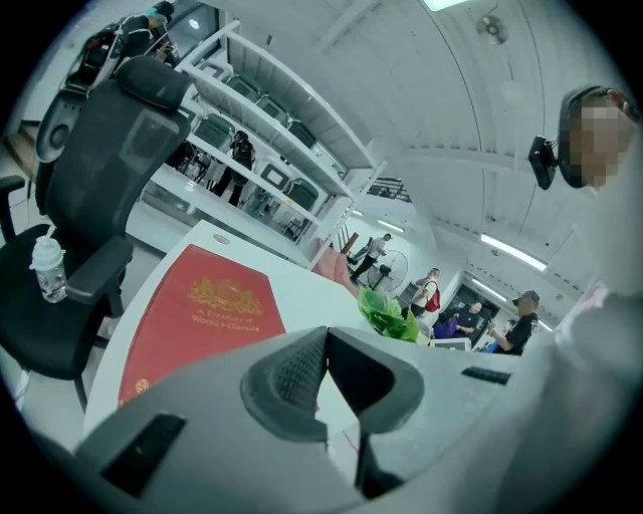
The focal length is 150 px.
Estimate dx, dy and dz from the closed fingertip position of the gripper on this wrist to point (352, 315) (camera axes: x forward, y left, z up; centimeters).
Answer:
(47.0, -10.5, -19.7)

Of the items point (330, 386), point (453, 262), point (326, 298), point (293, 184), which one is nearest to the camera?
point (330, 386)

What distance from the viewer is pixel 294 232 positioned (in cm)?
445.2

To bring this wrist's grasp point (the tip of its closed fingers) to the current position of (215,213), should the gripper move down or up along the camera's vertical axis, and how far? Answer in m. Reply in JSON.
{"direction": "up", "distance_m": 0.368}

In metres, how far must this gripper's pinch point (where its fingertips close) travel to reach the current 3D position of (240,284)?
0.19

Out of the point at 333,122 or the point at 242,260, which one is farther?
the point at 333,122

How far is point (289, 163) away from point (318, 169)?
557 mm

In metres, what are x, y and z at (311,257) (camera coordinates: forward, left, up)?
(1.987, 0.160, -0.047)

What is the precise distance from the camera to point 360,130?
2.06 metres

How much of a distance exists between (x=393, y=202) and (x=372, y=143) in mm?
2822

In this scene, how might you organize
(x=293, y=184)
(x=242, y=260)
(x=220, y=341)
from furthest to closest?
(x=293, y=184) > (x=242, y=260) > (x=220, y=341)

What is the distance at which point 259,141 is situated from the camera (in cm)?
131.4

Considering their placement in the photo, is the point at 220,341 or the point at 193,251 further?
the point at 193,251

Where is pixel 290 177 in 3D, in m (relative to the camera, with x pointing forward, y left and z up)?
(1.257, 0.298, 0.690)

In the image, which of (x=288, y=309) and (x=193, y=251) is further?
(x=288, y=309)

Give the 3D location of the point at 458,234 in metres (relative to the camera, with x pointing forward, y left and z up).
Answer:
(2.703, -2.995, 0.435)

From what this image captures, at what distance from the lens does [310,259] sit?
6.471ft

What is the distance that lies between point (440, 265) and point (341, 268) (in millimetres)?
3371

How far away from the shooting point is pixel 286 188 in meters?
1.29

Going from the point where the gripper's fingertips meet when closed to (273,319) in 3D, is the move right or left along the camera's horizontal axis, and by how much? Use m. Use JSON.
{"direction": "left", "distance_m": 0.083}

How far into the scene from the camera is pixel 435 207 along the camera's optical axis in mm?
2865

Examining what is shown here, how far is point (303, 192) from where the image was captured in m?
1.34

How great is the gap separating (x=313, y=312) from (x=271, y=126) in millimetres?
1265

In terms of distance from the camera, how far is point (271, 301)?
0.807 ft

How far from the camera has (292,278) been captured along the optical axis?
0.54 metres

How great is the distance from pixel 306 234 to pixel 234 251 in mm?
1583

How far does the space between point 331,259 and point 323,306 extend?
1676 millimetres
